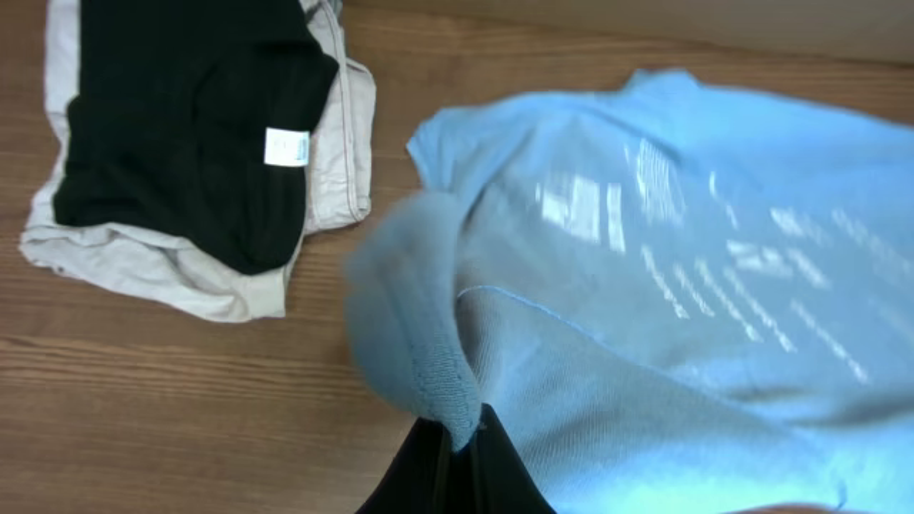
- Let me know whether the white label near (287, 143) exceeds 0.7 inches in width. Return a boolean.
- true
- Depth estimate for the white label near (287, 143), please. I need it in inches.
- 13.5 inches
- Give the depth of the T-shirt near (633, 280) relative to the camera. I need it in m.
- 0.430 meters
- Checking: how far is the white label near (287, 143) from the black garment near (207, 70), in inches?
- 3.2 inches
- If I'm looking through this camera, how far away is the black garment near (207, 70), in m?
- 0.342 meters
